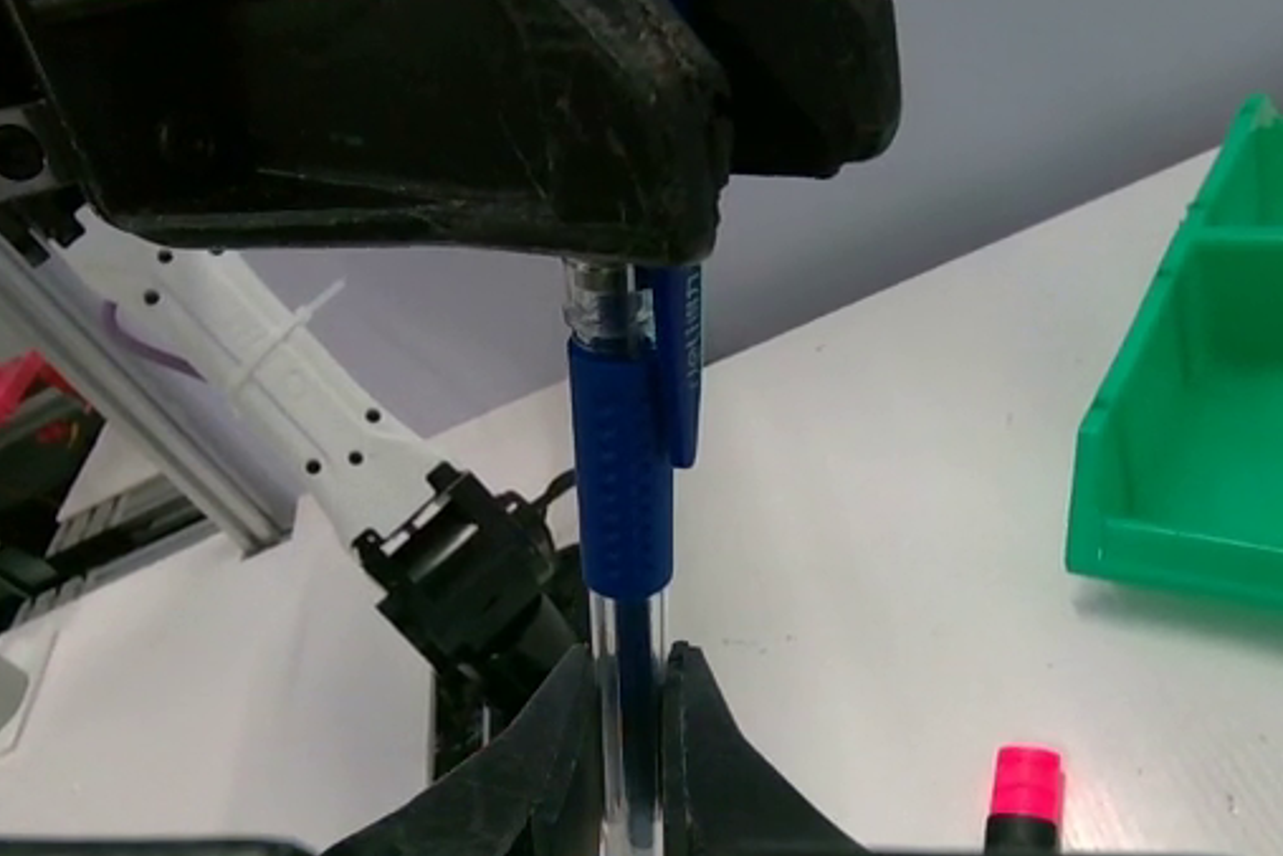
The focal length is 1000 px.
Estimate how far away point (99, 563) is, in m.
0.922
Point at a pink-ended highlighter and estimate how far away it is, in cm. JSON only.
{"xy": [1026, 796], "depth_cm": 40.3}
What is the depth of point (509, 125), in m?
0.076
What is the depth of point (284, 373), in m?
0.446
